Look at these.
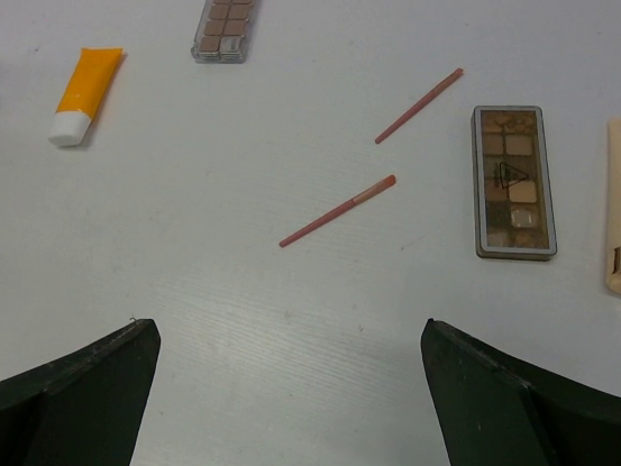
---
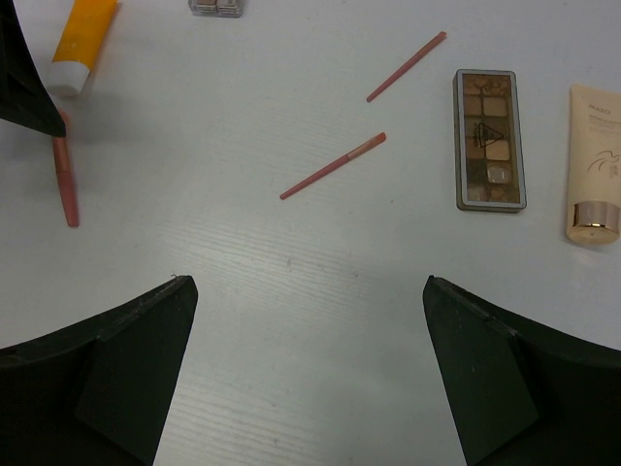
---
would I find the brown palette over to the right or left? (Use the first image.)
Right.

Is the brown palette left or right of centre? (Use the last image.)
Right.

